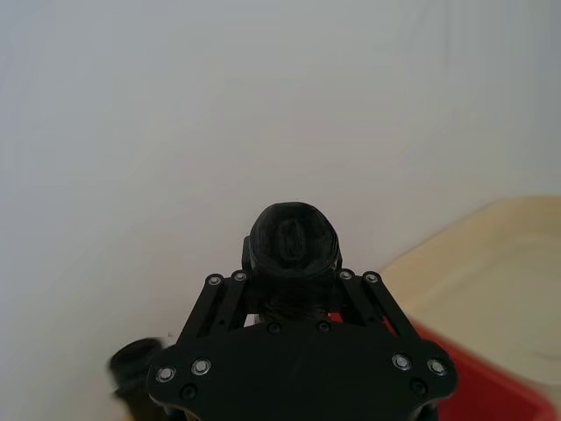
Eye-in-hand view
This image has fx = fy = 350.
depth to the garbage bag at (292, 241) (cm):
16
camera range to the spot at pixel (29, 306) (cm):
29
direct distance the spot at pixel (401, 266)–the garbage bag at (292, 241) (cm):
38
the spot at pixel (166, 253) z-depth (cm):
35
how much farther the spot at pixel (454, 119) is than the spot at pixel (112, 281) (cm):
18
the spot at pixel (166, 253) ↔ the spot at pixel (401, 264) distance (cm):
33
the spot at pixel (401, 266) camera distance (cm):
50
